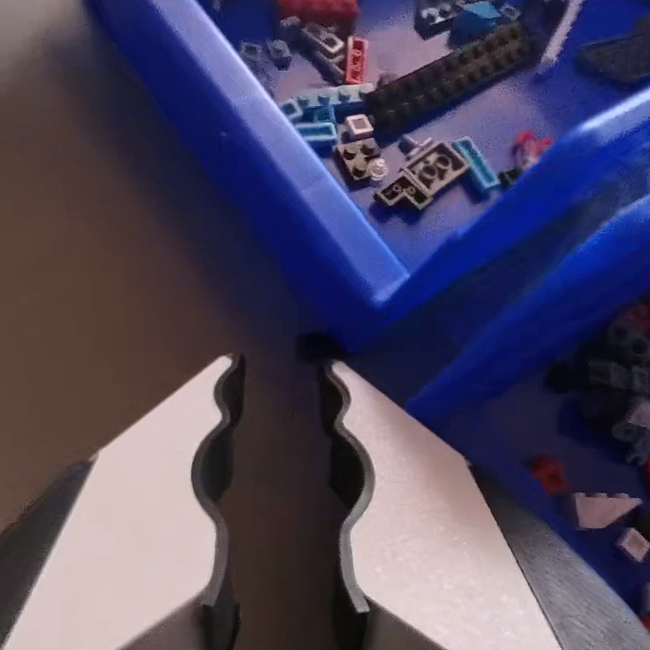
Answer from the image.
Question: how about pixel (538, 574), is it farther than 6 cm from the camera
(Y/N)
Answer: Y.

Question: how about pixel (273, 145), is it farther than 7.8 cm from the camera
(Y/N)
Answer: Y.

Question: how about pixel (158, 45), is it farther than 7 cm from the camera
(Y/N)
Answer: Y.

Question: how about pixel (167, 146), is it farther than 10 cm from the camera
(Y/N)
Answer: Y.

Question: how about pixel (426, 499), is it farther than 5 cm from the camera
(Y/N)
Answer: Y.

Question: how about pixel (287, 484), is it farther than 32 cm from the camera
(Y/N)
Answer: N.

